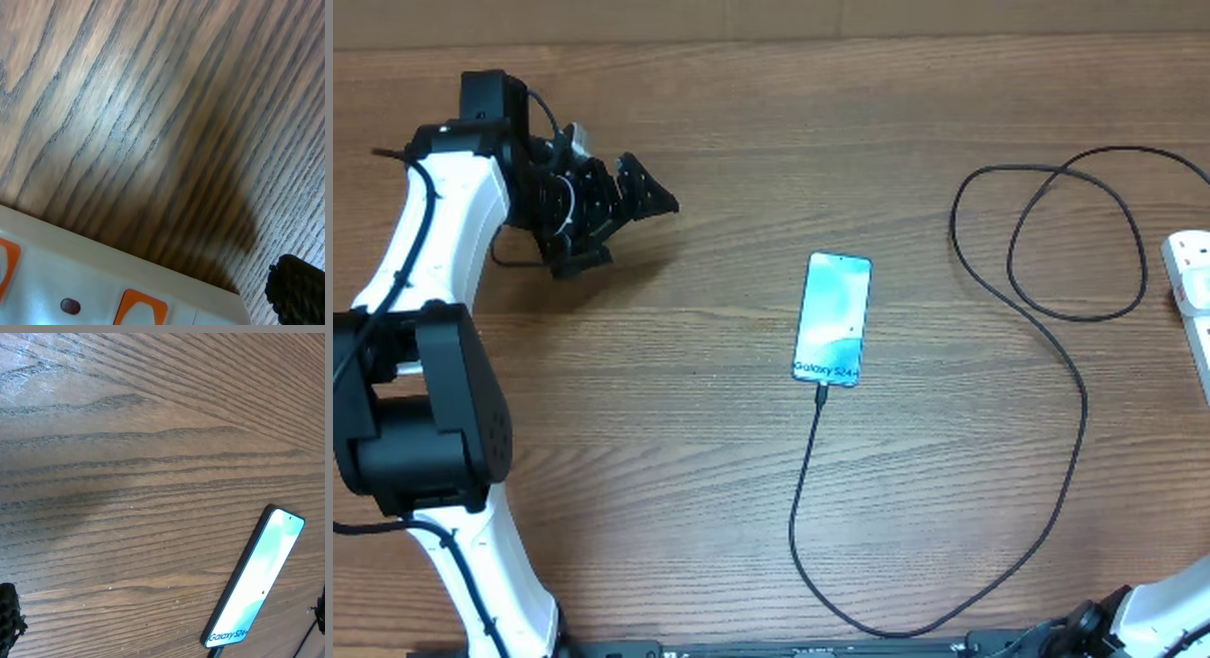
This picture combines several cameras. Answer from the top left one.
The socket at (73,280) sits 2 cm from the gripper's fingertips.
